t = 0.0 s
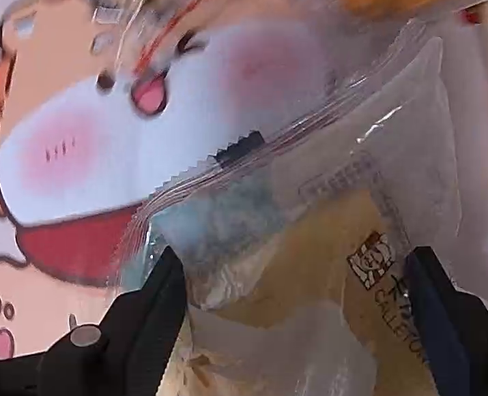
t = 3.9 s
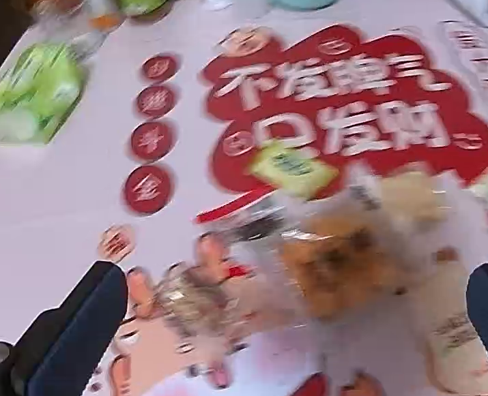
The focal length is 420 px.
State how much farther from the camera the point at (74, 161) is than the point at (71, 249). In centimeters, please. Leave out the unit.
6.7

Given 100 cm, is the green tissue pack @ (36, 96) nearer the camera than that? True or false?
true

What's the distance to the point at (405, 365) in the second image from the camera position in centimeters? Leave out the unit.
29.3

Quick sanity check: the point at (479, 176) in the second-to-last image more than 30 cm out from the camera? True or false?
false

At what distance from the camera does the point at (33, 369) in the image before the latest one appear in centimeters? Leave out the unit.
7.6

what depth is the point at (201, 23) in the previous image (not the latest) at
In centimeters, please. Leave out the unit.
17.4

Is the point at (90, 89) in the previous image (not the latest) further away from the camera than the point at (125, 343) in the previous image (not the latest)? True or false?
true

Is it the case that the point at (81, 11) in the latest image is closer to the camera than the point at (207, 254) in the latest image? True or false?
false

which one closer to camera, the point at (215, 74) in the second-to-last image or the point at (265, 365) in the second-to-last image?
point at (265, 365) in the second-to-last image

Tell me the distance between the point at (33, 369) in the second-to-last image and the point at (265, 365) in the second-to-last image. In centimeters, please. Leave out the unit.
6.2

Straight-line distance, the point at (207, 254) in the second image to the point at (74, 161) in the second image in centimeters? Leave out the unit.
20.1

